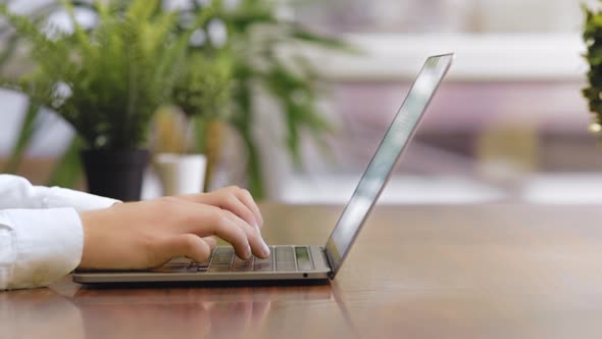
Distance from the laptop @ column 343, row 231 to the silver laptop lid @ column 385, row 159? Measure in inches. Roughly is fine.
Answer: about 3 inches
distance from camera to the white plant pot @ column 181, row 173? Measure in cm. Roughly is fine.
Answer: about 175 centimeters
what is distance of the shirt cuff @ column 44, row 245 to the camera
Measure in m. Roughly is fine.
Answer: about 1.00 meters
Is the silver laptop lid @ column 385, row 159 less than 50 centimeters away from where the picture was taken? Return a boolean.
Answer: false
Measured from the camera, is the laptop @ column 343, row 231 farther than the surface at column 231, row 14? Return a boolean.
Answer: false
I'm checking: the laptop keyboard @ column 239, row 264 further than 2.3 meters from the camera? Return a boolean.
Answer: false
